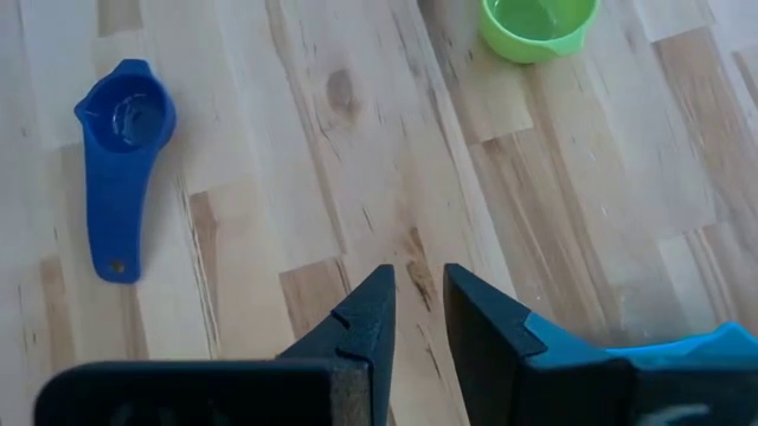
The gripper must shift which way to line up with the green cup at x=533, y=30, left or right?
Right, as far as I can tell.
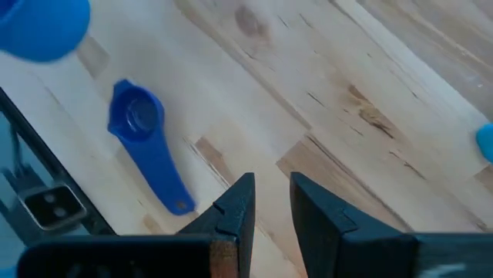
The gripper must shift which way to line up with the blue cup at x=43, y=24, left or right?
Left, as far as I can tell.
